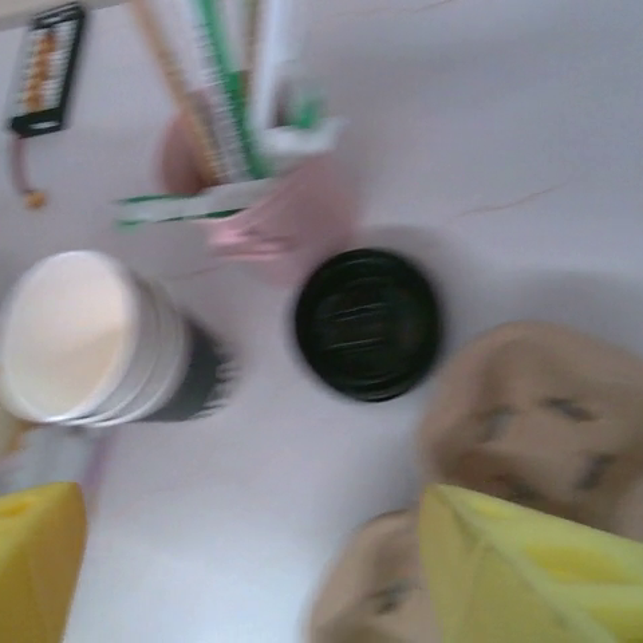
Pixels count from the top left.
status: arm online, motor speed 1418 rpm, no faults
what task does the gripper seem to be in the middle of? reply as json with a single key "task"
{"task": "handling or tidying coffee cup supplies on a table"}

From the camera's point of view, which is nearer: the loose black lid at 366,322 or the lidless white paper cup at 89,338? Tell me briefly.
Closer: the lidless white paper cup

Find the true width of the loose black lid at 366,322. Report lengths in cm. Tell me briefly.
I'd put it at 9.0 centimetres.

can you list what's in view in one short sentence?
there's a stack of paper cups, a black lid, a brown cup carrier, a pink cup holding long thin items, a small dark object with orange on it, and yellow gripper fingers.

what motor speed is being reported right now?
the motor speed is reported as 1418 rpm.

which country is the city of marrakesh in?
morocco

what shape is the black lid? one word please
round

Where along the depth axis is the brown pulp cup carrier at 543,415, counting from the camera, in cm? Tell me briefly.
It's roughly 27.3 centimetres from the lens.

